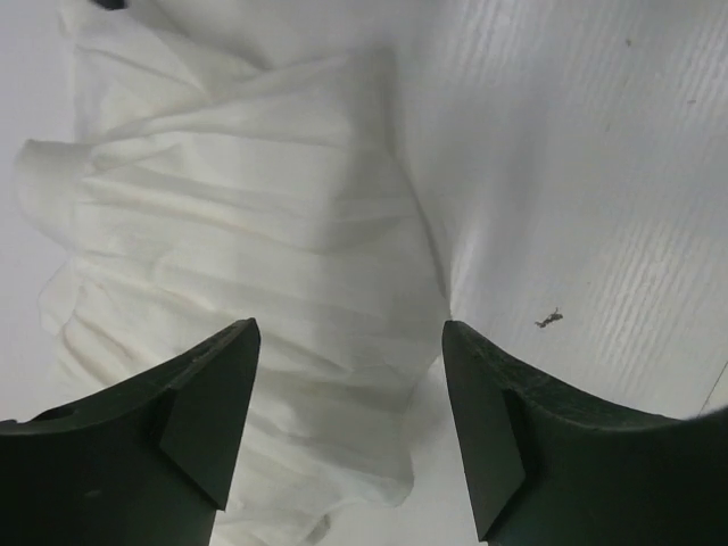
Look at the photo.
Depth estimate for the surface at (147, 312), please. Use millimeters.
Looks like 192 millimeters.
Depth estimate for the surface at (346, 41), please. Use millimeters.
Looks like 197 millimeters.
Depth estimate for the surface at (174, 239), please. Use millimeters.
Looks like 186 millimeters.
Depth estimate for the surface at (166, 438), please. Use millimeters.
Looks like 82 millimeters.
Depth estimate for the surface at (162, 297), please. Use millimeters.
Looks like 189 millimeters.
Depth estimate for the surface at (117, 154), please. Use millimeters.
Looks like 191 millimeters.
